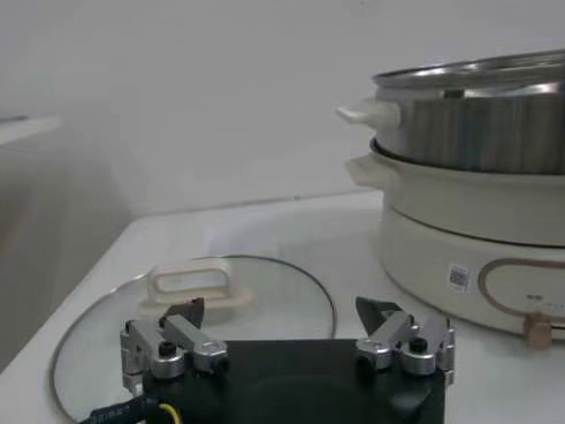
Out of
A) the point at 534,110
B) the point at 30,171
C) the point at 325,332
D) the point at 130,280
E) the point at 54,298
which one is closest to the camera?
the point at 534,110

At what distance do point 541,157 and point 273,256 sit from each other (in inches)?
12.97

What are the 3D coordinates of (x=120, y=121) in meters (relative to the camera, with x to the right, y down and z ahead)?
(-0.294, -0.163, 0.667)

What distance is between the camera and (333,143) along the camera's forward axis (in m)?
0.706

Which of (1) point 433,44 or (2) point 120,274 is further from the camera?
(1) point 433,44

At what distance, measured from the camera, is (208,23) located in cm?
62.4

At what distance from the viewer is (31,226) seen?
0.720 m

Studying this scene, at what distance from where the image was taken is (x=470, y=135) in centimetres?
29.2

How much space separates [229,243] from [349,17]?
422 millimetres

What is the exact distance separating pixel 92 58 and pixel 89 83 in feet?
0.141

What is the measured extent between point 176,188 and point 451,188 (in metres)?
0.524

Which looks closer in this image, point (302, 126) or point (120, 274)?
point (120, 274)

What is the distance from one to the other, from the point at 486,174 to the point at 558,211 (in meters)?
0.054

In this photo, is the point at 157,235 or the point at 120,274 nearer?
the point at 120,274

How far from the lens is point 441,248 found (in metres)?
0.342

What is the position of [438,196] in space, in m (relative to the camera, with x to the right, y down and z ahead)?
(0.132, -0.013, 0.328)

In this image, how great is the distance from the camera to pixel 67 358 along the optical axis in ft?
1.157

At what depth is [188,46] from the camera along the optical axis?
634 millimetres

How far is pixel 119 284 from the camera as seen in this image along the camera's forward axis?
1.585 ft

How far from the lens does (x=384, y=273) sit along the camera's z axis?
452 mm

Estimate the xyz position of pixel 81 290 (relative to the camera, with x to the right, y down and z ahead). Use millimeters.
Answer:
(-264, 103, 477)

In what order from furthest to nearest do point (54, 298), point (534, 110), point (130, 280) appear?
point (54, 298), point (130, 280), point (534, 110)

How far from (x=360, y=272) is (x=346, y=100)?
35.1 cm
